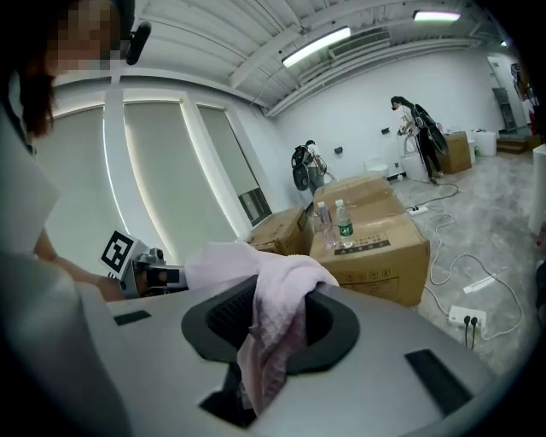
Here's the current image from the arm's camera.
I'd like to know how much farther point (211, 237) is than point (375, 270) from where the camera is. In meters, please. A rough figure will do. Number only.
0.9
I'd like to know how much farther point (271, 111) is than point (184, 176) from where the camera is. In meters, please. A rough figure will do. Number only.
1.2
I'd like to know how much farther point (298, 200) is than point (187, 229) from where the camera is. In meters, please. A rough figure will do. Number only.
1.6
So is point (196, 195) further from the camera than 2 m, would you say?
No
